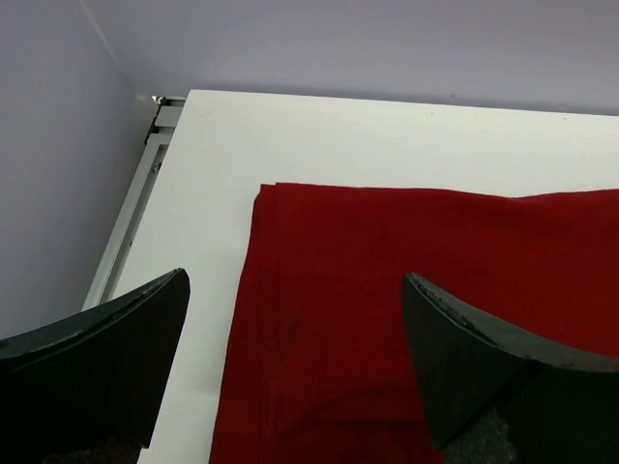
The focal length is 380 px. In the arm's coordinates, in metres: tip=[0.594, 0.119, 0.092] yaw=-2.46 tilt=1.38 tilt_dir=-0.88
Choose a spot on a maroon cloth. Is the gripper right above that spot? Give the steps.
Maroon cloth: at (319, 386)
Going straight down, the gripper lands at: (306, 325)
Error right in the image: about 0.008 m
Error up in the image: about -0.032 m
Image right, in the arm's axes = (cos(yaw), sin(yaw)) = (cos(-2.46), sin(-2.46)) = (-0.777, -0.630)
Image up, in the arm's axes = (-sin(yaw), cos(yaw)) = (0.630, -0.777)
Move = error right * image right + error up * image up = 0.008 * (-0.777, -0.630) + (-0.032) * (0.630, -0.777) = (-0.026, 0.020) m
Target = tip + move = (0.594, 0.119) + (-0.026, 0.020) = (0.568, 0.139) m
Length of the move = sqrt((-0.026)^2 + 0.020^2) = 0.033 m
Lined up (within 0.02 m)? 0.033 >= 0.02, so no
